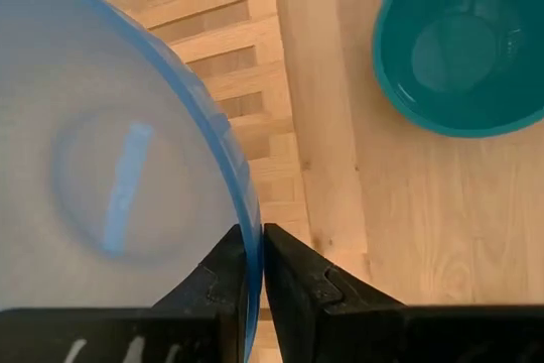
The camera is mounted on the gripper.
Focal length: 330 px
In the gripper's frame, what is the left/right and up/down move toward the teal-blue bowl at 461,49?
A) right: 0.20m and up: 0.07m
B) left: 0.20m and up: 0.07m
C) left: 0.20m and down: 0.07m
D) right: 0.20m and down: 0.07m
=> A
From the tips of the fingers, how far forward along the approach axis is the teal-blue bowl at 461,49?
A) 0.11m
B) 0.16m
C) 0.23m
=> C
